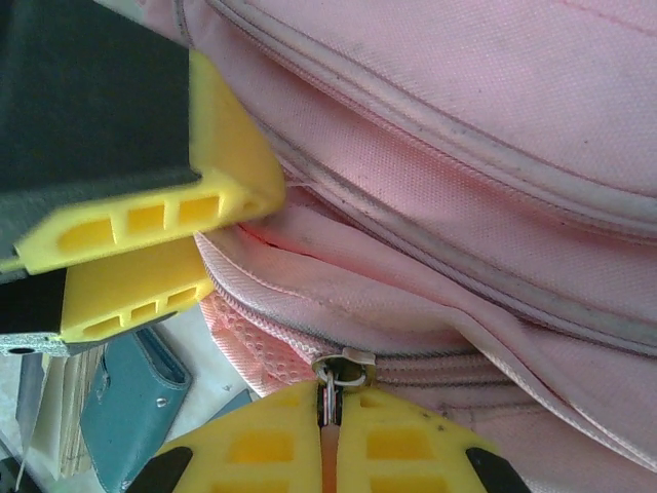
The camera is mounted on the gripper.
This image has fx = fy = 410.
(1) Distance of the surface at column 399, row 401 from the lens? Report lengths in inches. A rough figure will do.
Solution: From the viewpoint of this photo, the surface at column 399, row 401 is 3 inches away.
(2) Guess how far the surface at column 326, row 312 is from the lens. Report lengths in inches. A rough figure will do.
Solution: The z-distance from the camera to the surface at column 326, row 312 is 4 inches.
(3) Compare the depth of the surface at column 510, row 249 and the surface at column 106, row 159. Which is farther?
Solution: Looking at the surface at column 510, row 249 and the surface at column 106, row 159, the one further back is the surface at column 510, row 249.
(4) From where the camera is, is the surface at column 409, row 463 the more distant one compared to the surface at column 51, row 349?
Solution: no
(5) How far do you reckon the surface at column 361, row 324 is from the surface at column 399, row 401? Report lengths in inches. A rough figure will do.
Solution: The actual distance between the surface at column 361, row 324 and the surface at column 399, row 401 is close to 1 inch.
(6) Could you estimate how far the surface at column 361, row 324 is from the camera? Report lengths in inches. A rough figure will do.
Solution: The surface at column 361, row 324 sits 4 inches from the camera.
